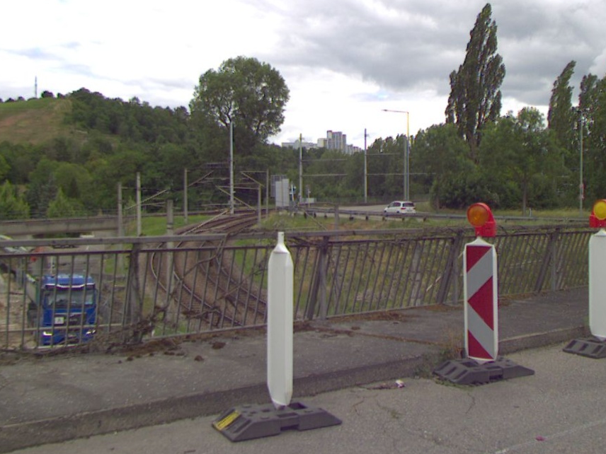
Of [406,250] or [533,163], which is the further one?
[533,163]

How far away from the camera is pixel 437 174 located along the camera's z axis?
72135 mm

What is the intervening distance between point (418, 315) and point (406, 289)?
638 millimetres

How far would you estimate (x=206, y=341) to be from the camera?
31.5m

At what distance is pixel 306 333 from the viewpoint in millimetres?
35407

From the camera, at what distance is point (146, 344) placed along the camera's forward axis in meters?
33.8

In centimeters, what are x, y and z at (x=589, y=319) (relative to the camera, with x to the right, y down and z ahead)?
(323, 100, 788)

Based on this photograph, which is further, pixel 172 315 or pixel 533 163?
pixel 533 163

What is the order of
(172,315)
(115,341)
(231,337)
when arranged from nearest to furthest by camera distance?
(172,315), (231,337), (115,341)

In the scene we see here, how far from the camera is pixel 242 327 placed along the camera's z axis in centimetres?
3561

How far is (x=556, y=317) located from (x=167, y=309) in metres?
4.61

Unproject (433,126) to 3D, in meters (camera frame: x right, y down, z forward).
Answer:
(13.45, -9.83, 71.22)

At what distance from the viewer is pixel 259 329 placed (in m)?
35.5

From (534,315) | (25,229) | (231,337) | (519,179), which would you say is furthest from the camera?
(25,229)

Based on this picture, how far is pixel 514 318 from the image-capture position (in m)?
8.17

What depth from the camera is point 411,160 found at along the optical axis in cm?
7337

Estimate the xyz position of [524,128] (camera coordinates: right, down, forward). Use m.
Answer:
(20.04, -8.56, 62.49)

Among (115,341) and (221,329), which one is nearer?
(221,329)

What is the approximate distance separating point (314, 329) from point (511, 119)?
33623mm

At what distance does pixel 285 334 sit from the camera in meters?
34.3

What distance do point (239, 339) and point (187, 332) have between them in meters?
2.57

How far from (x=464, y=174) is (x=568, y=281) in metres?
61.8

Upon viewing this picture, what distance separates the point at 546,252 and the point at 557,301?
2.91 ft
